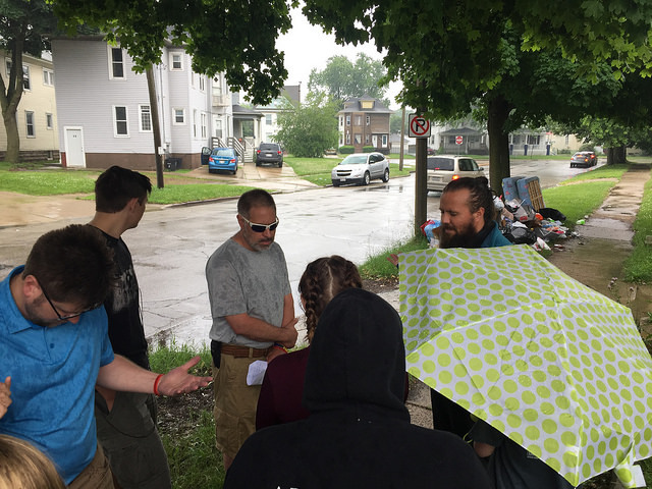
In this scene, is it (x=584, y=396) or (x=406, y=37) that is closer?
(x=584, y=396)

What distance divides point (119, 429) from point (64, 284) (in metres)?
1.25

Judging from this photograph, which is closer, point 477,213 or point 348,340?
point 348,340

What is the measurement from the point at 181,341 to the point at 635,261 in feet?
27.4

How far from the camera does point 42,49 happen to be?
112 ft

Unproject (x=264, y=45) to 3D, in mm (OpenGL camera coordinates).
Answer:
(-742, 2396, -6191)

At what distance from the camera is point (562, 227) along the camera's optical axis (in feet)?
42.7

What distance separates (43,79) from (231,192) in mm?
25275

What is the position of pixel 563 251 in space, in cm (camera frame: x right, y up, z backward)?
(518, -14, -1120)

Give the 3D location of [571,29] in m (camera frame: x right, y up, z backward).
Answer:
(1.72, 1.51, -3.61)

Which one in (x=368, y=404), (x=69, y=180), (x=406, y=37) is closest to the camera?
(x=368, y=404)

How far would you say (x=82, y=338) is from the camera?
2.14m

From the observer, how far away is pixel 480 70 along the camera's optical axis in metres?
5.51

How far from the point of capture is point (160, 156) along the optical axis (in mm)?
21812

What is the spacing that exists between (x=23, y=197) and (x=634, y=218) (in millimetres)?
21834

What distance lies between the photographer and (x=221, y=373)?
3242 millimetres

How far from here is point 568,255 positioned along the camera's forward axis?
10.8 metres

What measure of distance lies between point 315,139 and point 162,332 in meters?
49.4

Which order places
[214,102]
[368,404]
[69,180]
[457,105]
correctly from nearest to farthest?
[368,404] → [457,105] → [69,180] → [214,102]

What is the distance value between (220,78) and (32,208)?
27.7m

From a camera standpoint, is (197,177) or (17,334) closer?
(17,334)

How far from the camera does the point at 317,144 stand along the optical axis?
54562 millimetres

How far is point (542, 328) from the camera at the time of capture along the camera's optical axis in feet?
6.52
